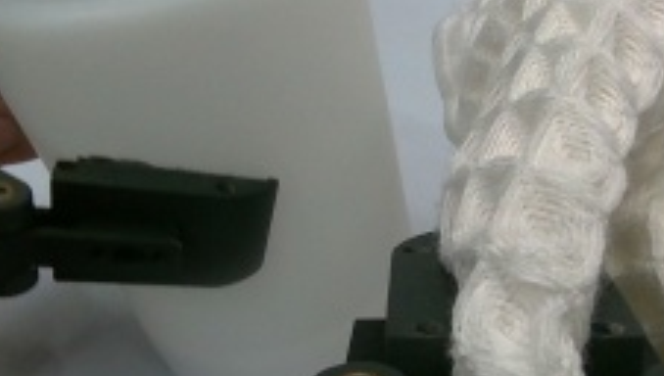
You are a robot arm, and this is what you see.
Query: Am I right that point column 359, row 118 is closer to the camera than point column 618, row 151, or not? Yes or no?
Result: No.
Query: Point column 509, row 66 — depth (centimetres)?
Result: 9.1
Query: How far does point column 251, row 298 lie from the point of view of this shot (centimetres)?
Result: 15.5
